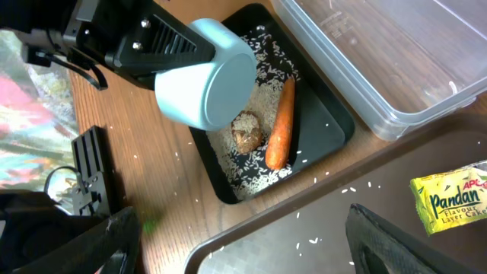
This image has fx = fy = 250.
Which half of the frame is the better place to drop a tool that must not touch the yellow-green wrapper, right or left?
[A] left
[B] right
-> A
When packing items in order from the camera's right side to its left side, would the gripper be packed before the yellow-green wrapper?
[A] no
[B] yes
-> A
